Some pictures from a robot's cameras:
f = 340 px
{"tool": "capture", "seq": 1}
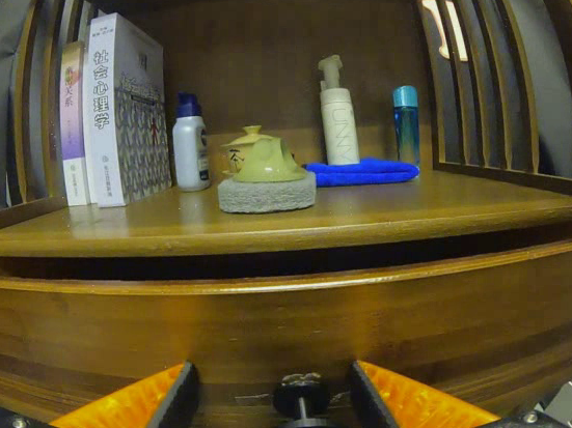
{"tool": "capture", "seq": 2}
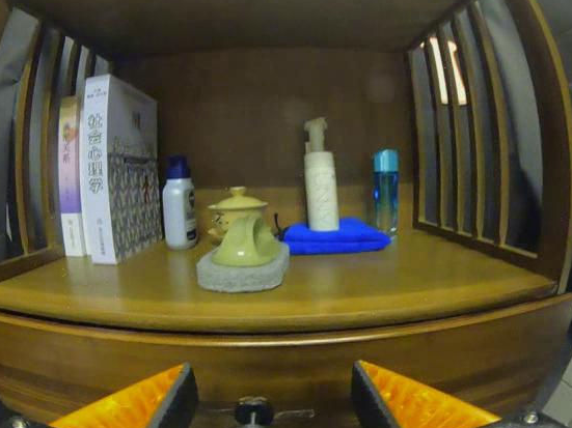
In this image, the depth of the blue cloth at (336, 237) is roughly 400 mm.
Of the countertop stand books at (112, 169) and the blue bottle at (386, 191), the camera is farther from the blue bottle.
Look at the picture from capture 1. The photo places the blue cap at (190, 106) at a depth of 389 mm.
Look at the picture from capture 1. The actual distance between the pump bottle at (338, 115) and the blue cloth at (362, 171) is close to 118 mm.
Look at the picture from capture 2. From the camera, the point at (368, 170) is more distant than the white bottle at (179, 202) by 144 mm.
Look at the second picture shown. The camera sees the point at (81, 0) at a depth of 267 mm.
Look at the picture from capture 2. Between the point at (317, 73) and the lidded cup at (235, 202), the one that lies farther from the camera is the point at (317, 73).
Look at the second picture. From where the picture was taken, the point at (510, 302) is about 222 mm away.
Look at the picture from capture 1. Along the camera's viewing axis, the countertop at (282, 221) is 214 mm out.
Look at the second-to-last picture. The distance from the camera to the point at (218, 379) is 136 mm.
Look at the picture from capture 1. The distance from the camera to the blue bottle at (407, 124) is 429 mm.
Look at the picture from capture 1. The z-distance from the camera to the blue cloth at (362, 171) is 368 mm.
